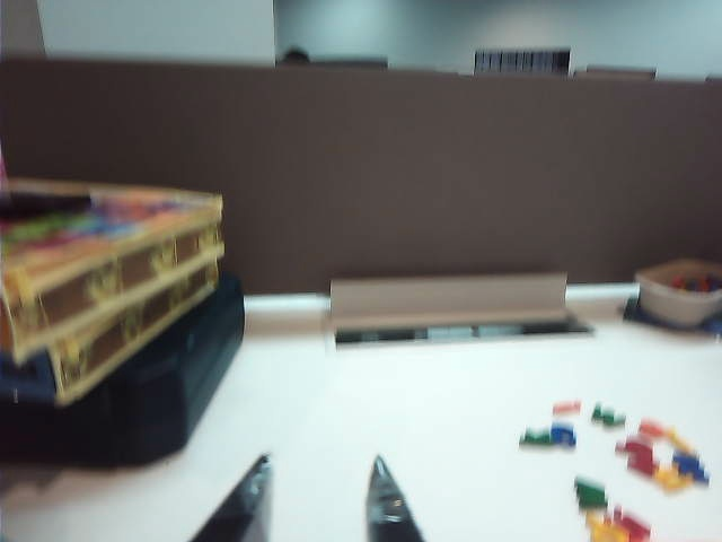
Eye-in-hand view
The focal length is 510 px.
* **remaining fingertip advance to the black case located at column 141, row 414:** 25.2 centimeters
* **the black case located at column 141, row 414 side-to-side offset relative to the gripper:** left by 18.4 centimeters
